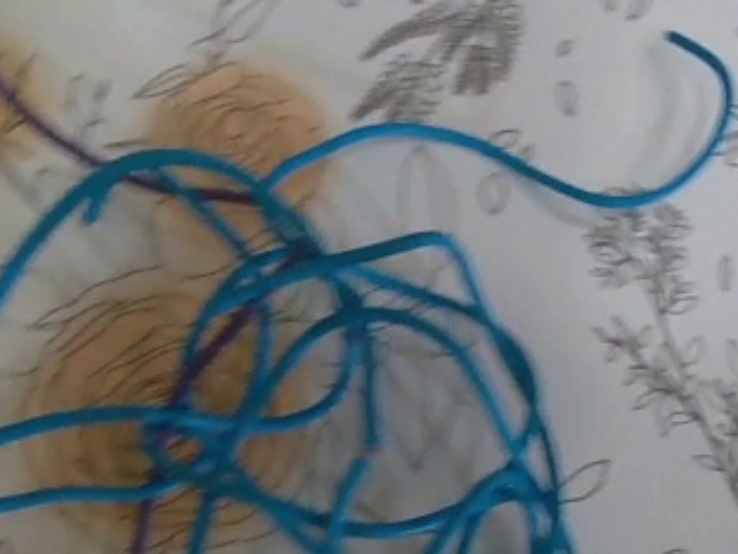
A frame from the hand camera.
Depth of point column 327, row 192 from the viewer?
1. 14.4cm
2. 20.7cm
1

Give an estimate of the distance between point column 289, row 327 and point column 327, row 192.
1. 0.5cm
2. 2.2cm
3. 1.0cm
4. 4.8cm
2

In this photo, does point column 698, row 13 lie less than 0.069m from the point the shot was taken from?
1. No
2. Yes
1

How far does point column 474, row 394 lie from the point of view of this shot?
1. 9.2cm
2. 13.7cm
2

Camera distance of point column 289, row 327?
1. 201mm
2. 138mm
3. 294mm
2

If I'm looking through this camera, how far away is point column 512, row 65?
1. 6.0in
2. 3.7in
1

